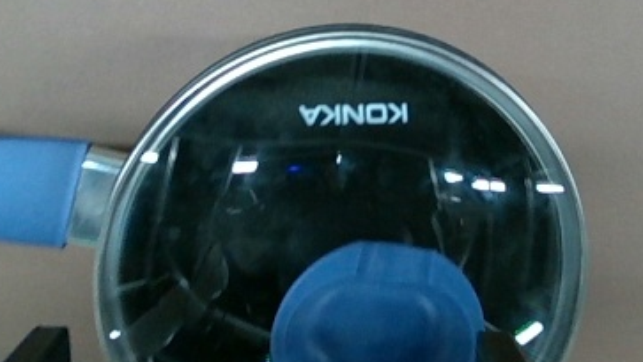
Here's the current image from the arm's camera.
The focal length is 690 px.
To line the gripper up with the lid at (323, 139), it should move 0.012 m right and 0.039 m up.
Along the gripper's pointing direction, the lid at (323, 139) lies ahead of the fingertips by 0.063 m.
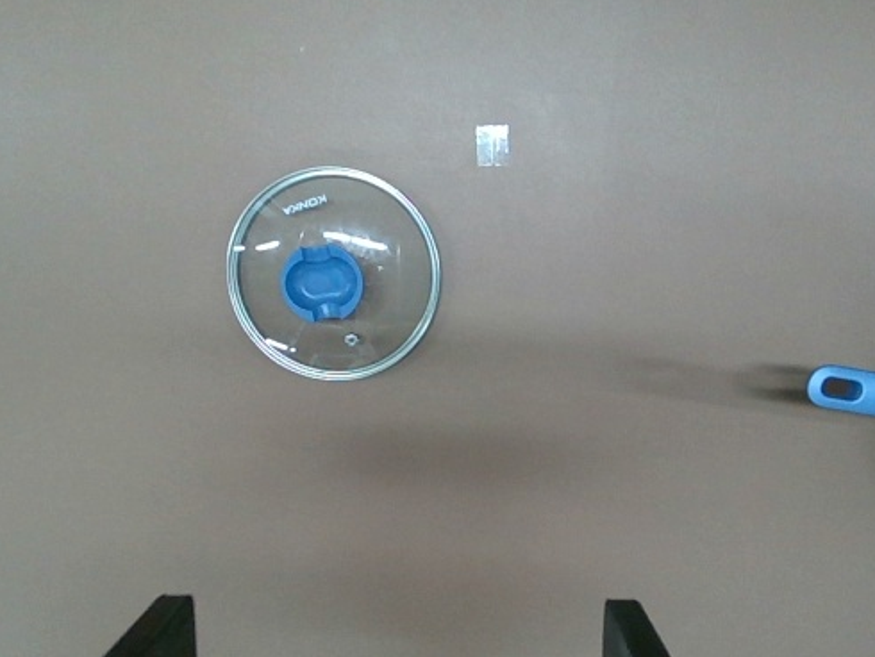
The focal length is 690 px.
To line the gripper up with the lid, it should move 0.074 m left and 0.103 m up.
Along the gripper's pointing direction, the lid lies ahead of the fingertips by 0.350 m.
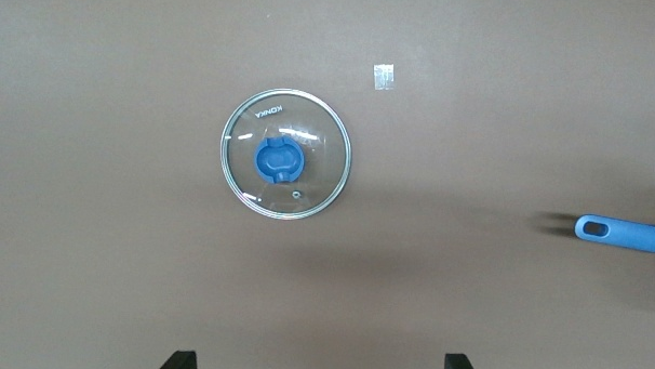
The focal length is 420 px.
To line the gripper up with the lid, it should move 0.067 m left and 0.106 m up.
Along the gripper's pointing direction, the lid lies ahead of the fingertips by 0.348 m.
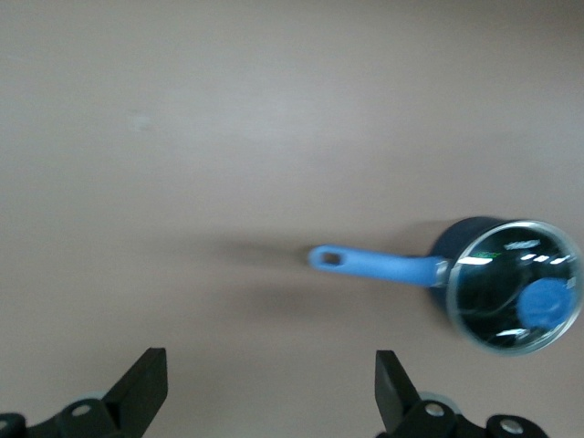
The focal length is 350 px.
Along the gripper's pointing direction, the lid at (516, 280) lies ahead of the fingertips by 0.254 m.
